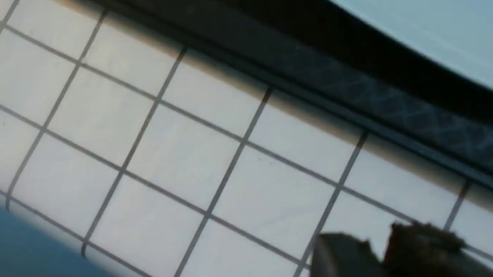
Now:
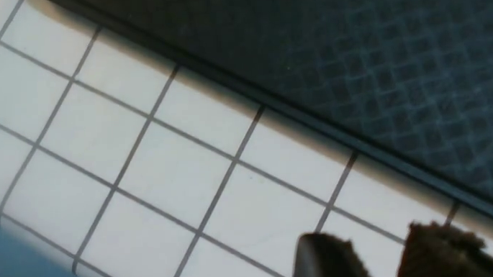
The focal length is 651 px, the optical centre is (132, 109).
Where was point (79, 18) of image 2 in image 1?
[85, 1]
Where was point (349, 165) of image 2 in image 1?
[359, 145]
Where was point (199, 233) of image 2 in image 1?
[208, 215]
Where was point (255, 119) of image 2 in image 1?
[264, 100]
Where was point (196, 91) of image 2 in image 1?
[203, 73]
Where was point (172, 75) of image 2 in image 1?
[179, 57]
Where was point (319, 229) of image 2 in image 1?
[329, 212]
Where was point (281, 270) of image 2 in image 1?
[291, 250]
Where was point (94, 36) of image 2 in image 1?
[101, 19]
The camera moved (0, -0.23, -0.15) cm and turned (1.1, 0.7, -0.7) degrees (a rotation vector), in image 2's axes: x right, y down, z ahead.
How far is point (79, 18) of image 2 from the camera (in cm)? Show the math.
Same point in image 1: (85, 1)
Lens distortion: small
Without the rotation = (85, 1) rotated by (-1.1, -0.7, 0.7) degrees = (78, 13)
Shift in y = 13 − 18 = -5 px, too small to triangulate
Estimated depth ≈ 35.8 cm
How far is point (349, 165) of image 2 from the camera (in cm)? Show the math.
Same point in image 1: (359, 145)
Lens distortion: small
Without the rotation = (359, 145) rotated by (-1.1, -0.7, 0.7) degrees = (350, 160)
Shift in y = 160 − 165 = -5 px, too small to triangulate
Estimated depth ≈ 31.4 cm
